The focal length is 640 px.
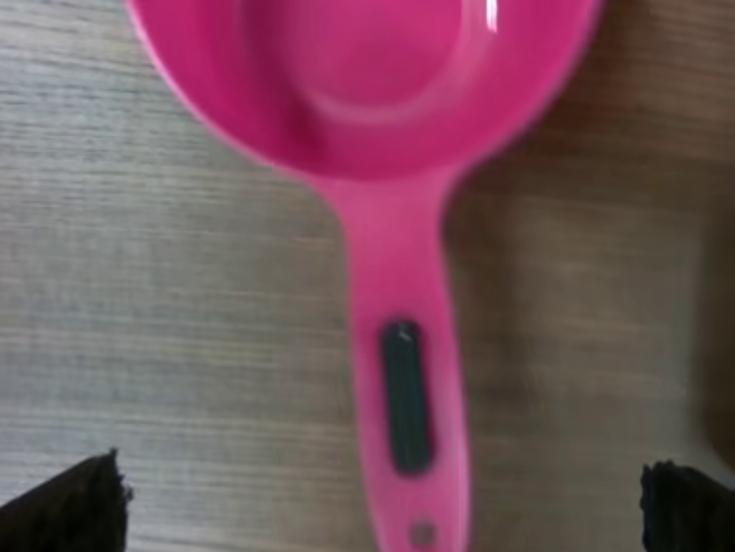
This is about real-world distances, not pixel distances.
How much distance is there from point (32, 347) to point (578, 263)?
0.14m

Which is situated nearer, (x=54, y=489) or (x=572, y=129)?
(x=54, y=489)

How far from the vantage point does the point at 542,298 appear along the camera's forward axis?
0.540 feet

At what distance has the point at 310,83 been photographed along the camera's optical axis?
15.9 centimetres

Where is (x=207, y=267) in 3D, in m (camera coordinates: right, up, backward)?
(-0.041, 0.002, -0.167)

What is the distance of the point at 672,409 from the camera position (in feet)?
0.55

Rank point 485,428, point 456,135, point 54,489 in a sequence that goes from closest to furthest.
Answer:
point 54,489 < point 456,135 < point 485,428

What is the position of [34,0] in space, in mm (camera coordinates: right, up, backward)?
(-82, 68, -160)

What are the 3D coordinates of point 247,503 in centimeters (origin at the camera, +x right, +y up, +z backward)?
(-3.2, -6.2, -17.6)

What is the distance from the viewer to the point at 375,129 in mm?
159

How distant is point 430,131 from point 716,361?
0.10 m

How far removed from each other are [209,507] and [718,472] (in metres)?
0.14

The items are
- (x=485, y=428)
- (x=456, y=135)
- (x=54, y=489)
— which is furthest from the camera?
(x=485, y=428)

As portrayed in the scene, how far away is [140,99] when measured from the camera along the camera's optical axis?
0.532 ft

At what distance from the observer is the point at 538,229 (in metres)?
0.16

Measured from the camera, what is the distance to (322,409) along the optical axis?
0.562 feet

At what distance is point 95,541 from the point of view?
0.09 meters

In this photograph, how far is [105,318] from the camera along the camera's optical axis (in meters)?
0.17

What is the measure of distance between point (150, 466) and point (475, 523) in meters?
0.09

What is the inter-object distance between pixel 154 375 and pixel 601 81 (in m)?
0.14

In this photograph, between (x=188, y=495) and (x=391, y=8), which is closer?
(x=391, y=8)

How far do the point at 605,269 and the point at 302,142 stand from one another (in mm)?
84

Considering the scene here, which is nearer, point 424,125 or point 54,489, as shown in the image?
point 54,489
